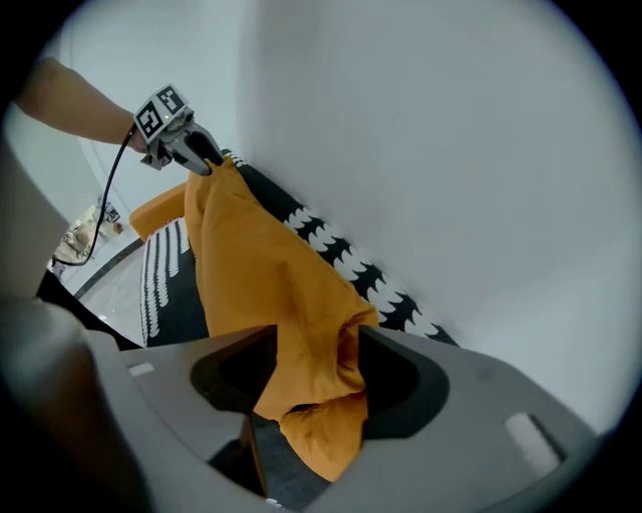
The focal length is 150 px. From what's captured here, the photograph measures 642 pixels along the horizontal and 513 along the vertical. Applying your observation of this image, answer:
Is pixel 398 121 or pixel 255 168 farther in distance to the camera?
pixel 255 168

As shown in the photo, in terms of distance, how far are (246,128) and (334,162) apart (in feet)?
1.250

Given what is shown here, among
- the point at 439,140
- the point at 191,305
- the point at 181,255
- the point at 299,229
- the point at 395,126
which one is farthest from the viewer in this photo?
the point at 181,255

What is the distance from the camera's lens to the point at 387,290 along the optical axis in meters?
0.191

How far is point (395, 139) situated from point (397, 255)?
0.420 ft

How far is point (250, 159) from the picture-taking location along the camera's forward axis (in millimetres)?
406

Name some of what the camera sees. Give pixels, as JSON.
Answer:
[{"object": "cushion fabric", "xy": [262, 270]}]

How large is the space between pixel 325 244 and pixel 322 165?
0.400 ft

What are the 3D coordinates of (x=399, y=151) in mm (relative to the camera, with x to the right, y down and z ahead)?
(75, -97, 117)

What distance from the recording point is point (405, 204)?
139 mm

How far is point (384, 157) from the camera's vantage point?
13.2cm

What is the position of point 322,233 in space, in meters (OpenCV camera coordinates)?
(0.003, -0.034, 0.251)

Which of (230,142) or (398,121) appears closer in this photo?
(398,121)

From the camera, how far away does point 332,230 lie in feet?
0.825

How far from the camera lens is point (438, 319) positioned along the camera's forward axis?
0.501ft

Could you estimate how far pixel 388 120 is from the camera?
10.9cm

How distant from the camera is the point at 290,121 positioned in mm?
207

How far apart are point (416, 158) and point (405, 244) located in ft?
0.298
